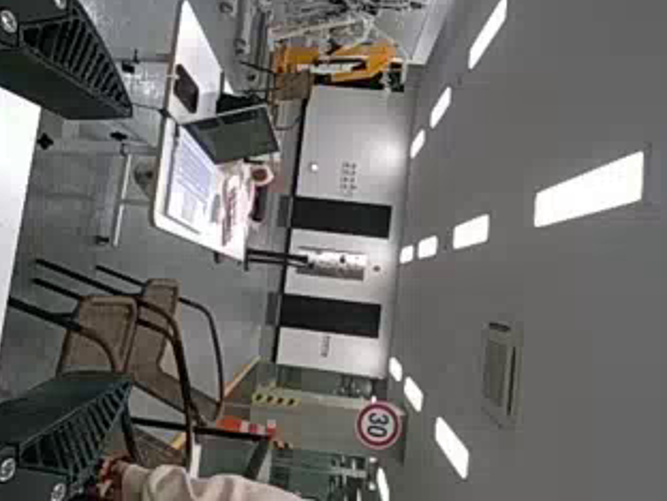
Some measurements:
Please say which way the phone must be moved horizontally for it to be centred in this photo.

right

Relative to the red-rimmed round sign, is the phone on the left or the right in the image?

left

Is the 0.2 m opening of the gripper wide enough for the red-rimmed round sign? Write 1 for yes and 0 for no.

0

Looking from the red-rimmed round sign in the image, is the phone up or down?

up

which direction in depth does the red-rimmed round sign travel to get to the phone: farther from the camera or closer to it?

closer

